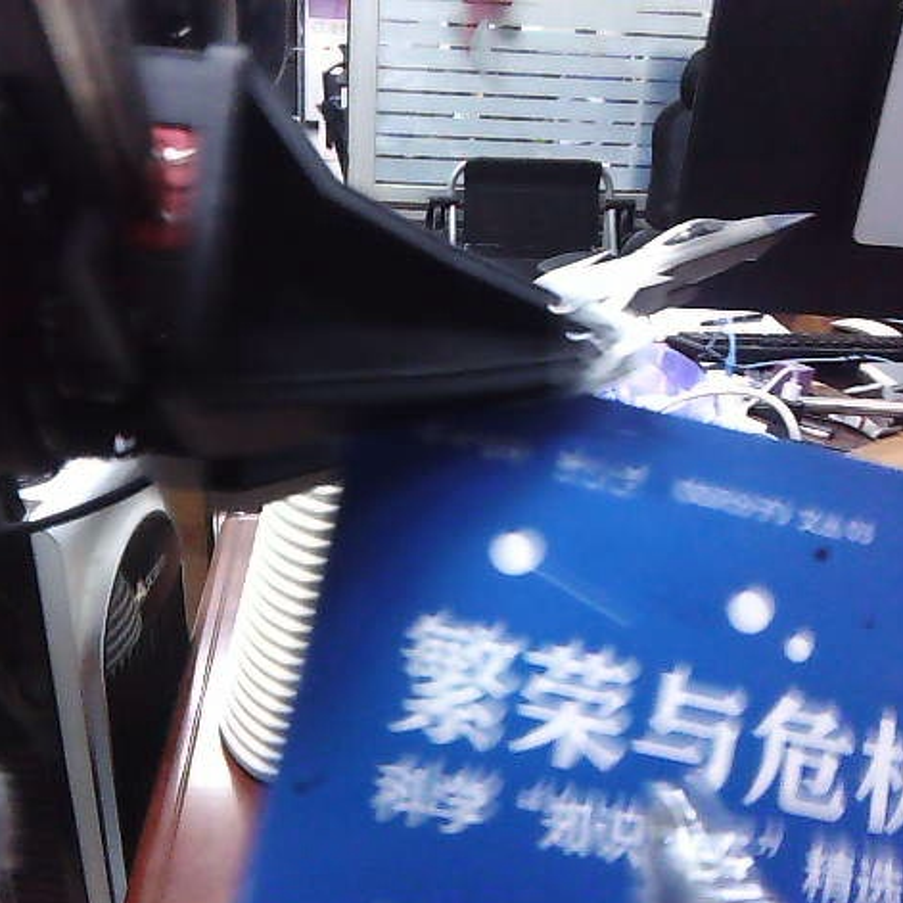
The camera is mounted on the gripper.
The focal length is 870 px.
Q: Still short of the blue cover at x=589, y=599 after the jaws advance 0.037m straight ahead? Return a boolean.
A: True
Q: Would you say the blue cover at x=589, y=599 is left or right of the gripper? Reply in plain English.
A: Relative to my fingers, the blue cover at x=589, y=599 is on my right.
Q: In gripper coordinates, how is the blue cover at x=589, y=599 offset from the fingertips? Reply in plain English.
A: In the end effector's frame, the offset from the fingertips to the blue cover at x=589, y=599 is 0.041m to the right, 0.021m down and 0.058m forward.
